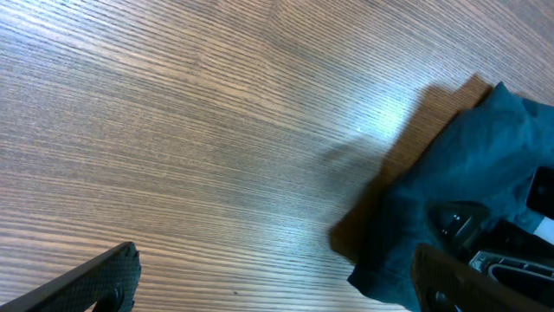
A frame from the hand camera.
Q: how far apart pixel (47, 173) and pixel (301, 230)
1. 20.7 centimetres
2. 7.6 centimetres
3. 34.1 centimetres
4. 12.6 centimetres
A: 1
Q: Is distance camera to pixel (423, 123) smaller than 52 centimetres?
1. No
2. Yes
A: 2
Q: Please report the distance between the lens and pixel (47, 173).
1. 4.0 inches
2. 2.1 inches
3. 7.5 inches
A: 3
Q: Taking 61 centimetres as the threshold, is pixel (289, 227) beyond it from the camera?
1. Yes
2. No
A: 2
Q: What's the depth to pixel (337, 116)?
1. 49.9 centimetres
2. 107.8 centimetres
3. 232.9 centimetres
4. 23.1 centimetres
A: 4
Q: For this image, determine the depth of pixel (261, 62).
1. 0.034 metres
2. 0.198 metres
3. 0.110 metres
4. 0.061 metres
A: 2
